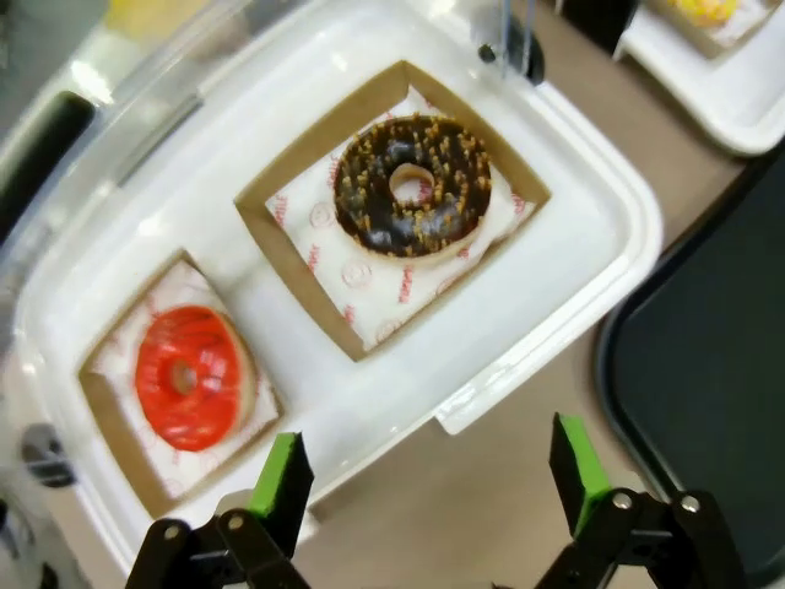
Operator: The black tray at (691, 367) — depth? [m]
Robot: Somewhere near 0.233 meters.
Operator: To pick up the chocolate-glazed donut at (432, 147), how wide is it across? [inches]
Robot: I'd put it at 3.5 inches.
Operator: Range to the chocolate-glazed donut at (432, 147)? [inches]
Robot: That's 9.6 inches.
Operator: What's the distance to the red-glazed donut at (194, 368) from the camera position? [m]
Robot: It's roughly 0.251 meters from the lens.
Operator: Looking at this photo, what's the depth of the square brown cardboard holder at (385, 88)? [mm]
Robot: Somewhere near 263 millimeters.
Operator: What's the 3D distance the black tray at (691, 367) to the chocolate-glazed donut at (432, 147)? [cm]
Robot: Best guess: 20.9 centimeters.
